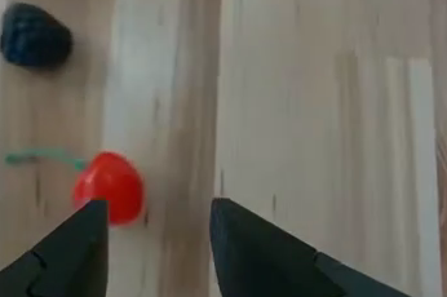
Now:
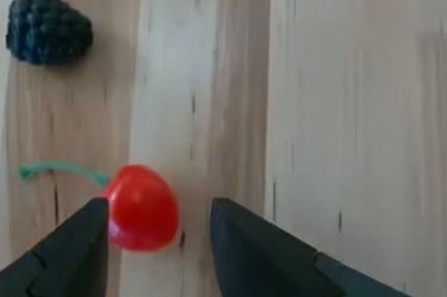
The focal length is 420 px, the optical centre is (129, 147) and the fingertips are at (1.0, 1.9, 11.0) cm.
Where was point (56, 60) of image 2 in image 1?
[41, 63]
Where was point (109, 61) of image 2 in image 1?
[86, 65]
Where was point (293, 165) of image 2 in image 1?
[237, 158]
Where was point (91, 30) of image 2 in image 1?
[71, 39]
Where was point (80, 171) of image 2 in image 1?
[60, 157]
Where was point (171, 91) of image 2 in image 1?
[137, 91]
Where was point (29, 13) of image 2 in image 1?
[19, 23]
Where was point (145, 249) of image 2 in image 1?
[115, 223]
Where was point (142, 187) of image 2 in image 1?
[115, 171]
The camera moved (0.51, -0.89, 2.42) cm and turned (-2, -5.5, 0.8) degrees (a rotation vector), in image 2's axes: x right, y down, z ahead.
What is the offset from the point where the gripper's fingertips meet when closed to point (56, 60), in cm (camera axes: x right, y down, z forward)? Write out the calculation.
In image 1: (41, 63)
Lens distortion: small
With the camera's turn undone = (41, 63) rotated by (2, 5.5, -0.8) degrees = (81, 50)
Parallax in x = 81 - 56 = 25 px
Pixels from centre = 81 - 129 = -48 px
Depth = (focal length * move right - pixels from centre * move ahead) / parallax = (420 * 0.51 - (-48) * 2.42) / 25 = (214.2 - (-116.16)) / 25 = 330.36 / 25 = 13.2 cm
Right of the camera = (x - centre x) * depth / focal length = (56 - 129) * 13.2 / 420 = -2.3 cm
Down from the camera = (y - centre y) * depth / focal length = (60 - 147) * 13.2 / 420 = -2.7 cm
From the fingertips = (right, down, depth) - fingertips = (-2.3, -2.7, 13.2) - (1.0, 1.9, 11.0) = (-3.3, -4.6, 2.2) cm
If I closed now, would that point be between the fingertips? no
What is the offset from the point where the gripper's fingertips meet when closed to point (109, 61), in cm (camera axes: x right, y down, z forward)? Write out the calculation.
In image 1: (86, 65)
Lens distortion: small
With the camera's turn undone = (86, 65) rotated by (2, 5.5, -0.8) degrees = (125, 50)
Parallax in x = 125 - 109 = 16 px
Pixels from centre = 125 - 129 = -4 px
Depth = (focal length * move right - pixels from centre * move ahead) / parallax = (420 * 0.51 - (-4) * 2.42) / 16 = (214.2 - (-9.68)) / 16 = 223.88 / 16 = 14.0 cm
Right of the camera = (x - centre x) * depth / focal length = (109 - 129) * 14.0 / 420 = -0.7 cm
Down from the camera = (y - centre y) * depth / focal length = (61 - 147) * 14.0 / 420 = -2.9 cm
From the fingertips = (right, down, depth) - fingertips = (-0.7, -2.9, 14.0) - (1.0, 1.9, 11.0) = (-1.7, -4.8, 3.0) cm
If I closed now, would that point be between the fingertips? no
